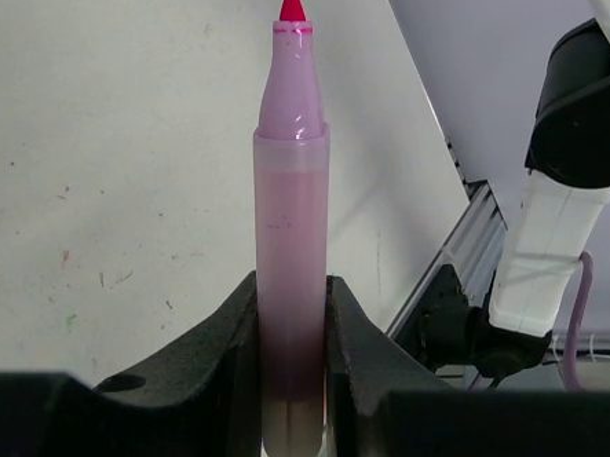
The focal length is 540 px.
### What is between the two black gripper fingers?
A pink marker is between the two black gripper fingers.

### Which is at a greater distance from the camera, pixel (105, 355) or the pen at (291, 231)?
pixel (105, 355)

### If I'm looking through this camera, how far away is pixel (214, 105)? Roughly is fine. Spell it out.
forty-three centimetres

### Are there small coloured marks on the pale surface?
Yes, there are small marks scattered on the pale surface.

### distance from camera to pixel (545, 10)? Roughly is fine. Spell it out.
sixty-two centimetres

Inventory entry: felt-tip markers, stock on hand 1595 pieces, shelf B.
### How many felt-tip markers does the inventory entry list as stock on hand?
1595 pieces

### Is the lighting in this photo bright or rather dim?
The lighting is rather dim, with soft shadows.

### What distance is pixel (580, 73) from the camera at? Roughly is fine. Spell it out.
thirty centimetres

